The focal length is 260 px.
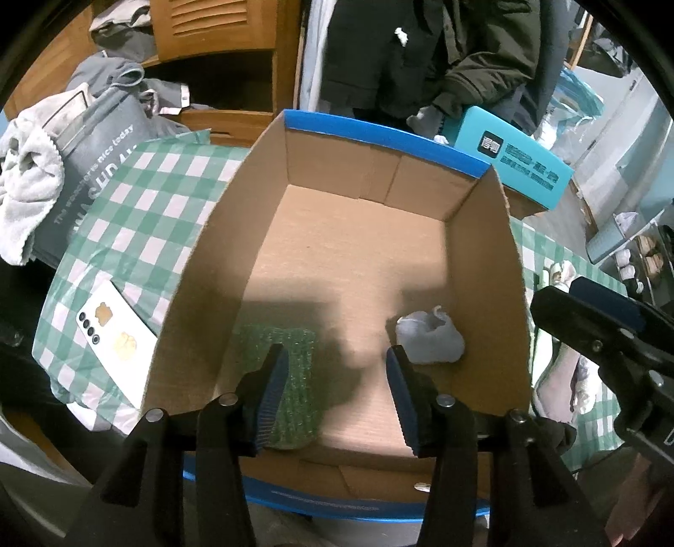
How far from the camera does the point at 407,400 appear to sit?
80 mm

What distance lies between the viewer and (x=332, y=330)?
0.247 m

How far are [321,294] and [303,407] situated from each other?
0.369ft

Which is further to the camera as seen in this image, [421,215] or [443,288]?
[421,215]

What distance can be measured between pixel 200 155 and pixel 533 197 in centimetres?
70.9

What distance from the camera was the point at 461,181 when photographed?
0.244m

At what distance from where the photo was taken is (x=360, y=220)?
301 millimetres

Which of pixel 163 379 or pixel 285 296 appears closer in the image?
pixel 163 379

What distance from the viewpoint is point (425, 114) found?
0.503 meters

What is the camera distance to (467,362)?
20.4 centimetres

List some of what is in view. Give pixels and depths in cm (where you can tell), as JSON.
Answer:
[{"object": "grey sock", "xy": [430, 337], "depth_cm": 20.6}, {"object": "cardboard box", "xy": [516, 294], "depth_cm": 15.9}, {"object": "phone", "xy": [114, 331]}, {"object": "green sock", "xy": [290, 378]}]

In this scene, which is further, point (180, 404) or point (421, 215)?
point (421, 215)

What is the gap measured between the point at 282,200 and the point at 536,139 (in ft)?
1.994

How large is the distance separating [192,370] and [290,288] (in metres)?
0.129

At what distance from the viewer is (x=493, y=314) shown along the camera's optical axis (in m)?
0.184

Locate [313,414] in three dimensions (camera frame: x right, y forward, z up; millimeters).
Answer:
(-19, 205, -115)

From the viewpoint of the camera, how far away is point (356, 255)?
283 mm

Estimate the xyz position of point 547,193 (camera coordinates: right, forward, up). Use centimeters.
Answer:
(52.8, 45.3, 22.4)
